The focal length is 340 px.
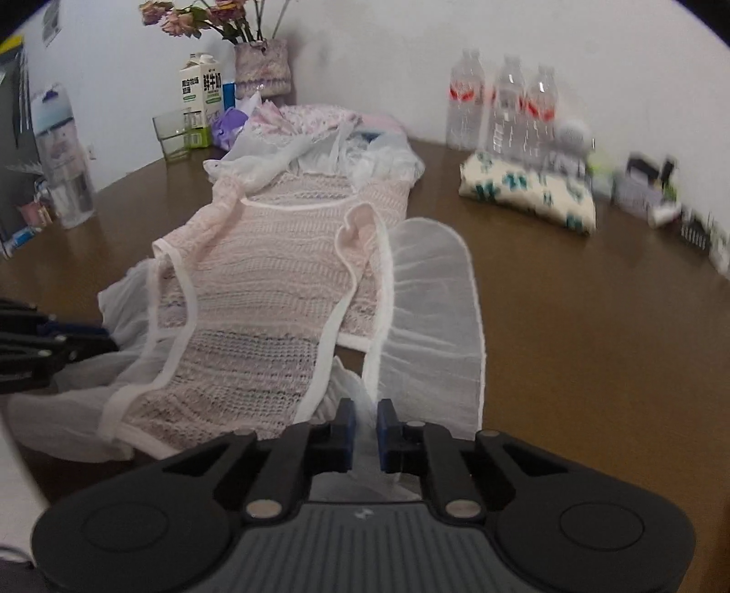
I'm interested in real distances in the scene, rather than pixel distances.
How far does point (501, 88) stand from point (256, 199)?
48.9 cm

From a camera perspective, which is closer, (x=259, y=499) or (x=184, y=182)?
(x=259, y=499)

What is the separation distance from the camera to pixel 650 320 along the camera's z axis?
9.25 inches

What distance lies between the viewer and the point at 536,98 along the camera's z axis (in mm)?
452

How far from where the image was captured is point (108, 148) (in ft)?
3.347

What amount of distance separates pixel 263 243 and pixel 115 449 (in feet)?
0.668

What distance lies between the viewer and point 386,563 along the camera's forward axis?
4.2 cm

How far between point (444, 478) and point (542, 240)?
0.330m

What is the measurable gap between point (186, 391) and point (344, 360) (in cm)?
8.5

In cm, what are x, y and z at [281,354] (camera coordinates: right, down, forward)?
(-4.6, 1.5, 17.8)

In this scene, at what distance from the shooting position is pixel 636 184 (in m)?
0.440

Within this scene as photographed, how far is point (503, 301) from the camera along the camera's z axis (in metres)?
0.242

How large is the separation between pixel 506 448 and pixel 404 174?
1.219ft

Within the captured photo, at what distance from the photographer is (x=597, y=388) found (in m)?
0.183

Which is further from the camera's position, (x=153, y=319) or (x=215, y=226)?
(x=215, y=226)

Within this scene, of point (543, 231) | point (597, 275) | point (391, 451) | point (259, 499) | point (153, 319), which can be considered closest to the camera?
point (259, 499)

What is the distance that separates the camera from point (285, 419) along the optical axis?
15.0 cm

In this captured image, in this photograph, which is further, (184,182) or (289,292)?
(184,182)

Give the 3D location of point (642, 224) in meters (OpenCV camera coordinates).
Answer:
(0.473, -0.176, 0.421)

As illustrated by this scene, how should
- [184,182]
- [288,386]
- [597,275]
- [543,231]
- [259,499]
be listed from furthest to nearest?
[184,182] > [543,231] > [597,275] > [288,386] > [259,499]

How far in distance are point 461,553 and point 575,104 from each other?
2.384 ft

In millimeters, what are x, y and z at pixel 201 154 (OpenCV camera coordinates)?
(-327, -339, 552)

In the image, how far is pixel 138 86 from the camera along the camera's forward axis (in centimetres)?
76.8
